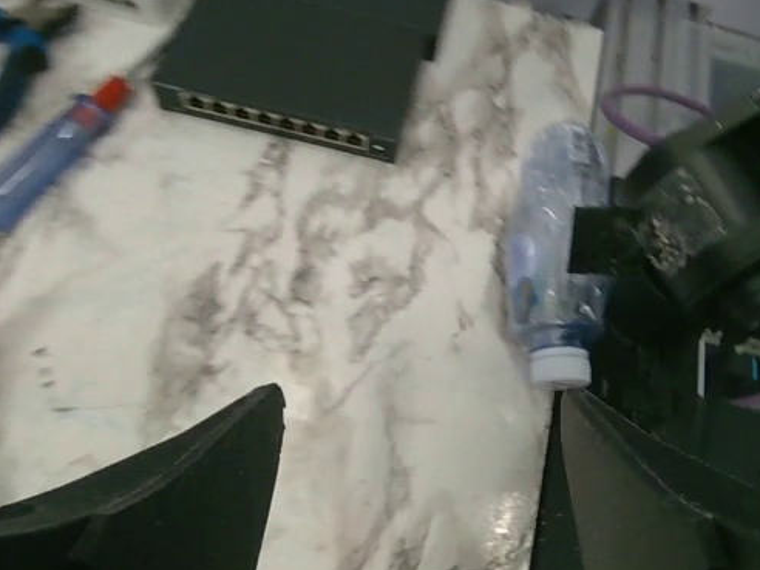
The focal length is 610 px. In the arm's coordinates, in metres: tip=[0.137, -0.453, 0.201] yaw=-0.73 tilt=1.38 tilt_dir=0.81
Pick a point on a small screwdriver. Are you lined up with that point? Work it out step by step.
Small screwdriver: pixel (2, 201)
Going straight down, the gripper lands at: (381, 531)
Error right in the image ~ -0.220 m
Error up in the image ~ 0.165 m
Image right, in the arm's axes = (cos(yaw), sin(yaw)) = (cos(-0.73), sin(-0.73)) = (0.745, -0.667)
Image up, in the arm's axes = (-sin(yaw), cos(yaw)) = (0.667, 0.745)
Move = error right * image right + error up * image up = -0.220 * (0.745, -0.667) + 0.165 * (0.667, 0.745) = (-0.054, 0.270) m
Target = tip + move = (0.137, -0.453) + (-0.054, 0.270) = (0.083, -0.183) m
Distance to move = sqrt((-0.054)**2 + 0.270**2) = 0.275 m
Lined up (within 0.02 m)? 0.275 >= 0.02, so no
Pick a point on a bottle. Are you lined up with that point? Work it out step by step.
Bottle: pixel (555, 306)
Going straight down, the gripper lands at: (381, 531)
Error right in the image ~ 0.086 m
Error up in the image ~ 0.113 m
Image right, in the arm's axes = (cos(yaw), sin(yaw)) = (cos(-0.73), sin(-0.73)) = (0.745, -0.667)
Image up, in the arm's axes = (-sin(yaw), cos(yaw)) = (0.667, 0.745)
Move = error right * image right + error up * image up = 0.086 * (0.745, -0.667) + 0.113 * (0.667, 0.745) = (0.139, 0.027) m
Target = tip + move = (0.137, -0.453) + (0.139, 0.027) = (0.276, -0.426) m
Distance to move = sqrt(0.139**2 + 0.027**2) = 0.142 m
Lined up (within 0.02 m)? 0.142 >= 0.02, so no
